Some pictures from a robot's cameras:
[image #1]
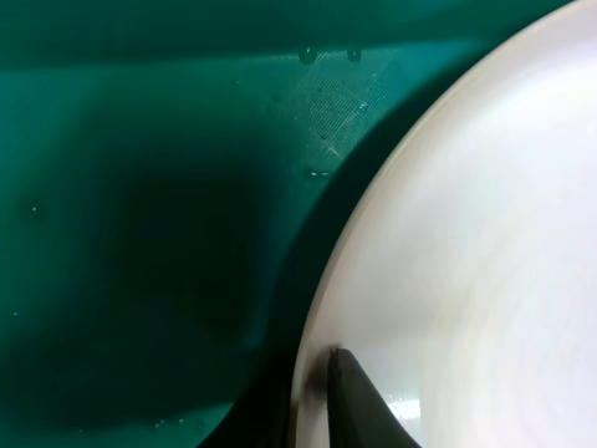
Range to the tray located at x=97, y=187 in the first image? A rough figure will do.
3 inches
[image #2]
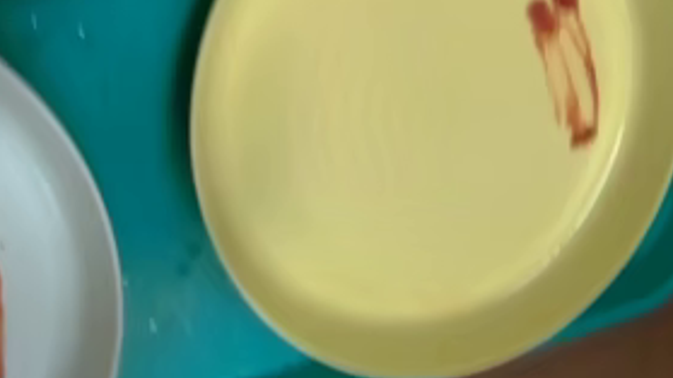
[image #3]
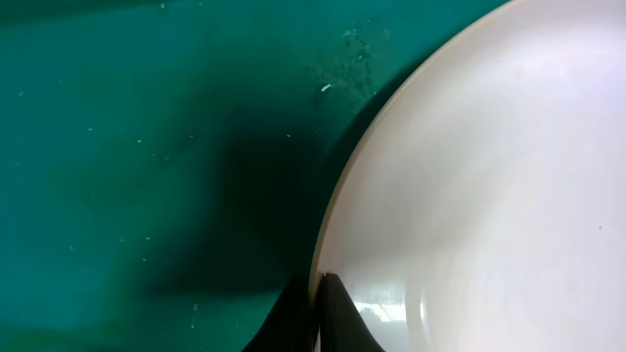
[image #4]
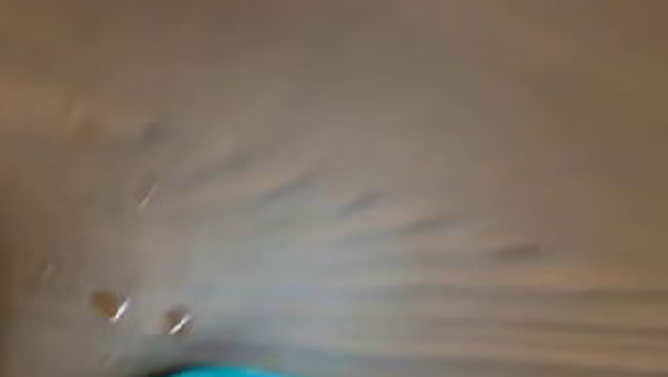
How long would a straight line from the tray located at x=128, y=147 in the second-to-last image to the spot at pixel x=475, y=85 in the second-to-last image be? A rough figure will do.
4 inches
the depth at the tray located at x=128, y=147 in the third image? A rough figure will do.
4 inches
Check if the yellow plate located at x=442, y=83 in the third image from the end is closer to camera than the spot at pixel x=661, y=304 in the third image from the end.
Yes
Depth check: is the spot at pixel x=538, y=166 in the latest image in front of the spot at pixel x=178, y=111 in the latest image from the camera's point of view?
No
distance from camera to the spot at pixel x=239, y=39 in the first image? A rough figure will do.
3 inches
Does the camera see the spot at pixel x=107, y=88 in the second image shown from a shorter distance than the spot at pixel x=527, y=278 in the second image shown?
Yes
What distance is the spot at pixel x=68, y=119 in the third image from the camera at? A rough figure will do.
4 inches
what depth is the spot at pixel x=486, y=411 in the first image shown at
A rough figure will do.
4 inches
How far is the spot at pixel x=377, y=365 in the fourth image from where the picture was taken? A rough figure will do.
11 inches
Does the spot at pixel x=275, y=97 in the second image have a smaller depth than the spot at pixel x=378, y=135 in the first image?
No
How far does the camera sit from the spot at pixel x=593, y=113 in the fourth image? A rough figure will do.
14 inches
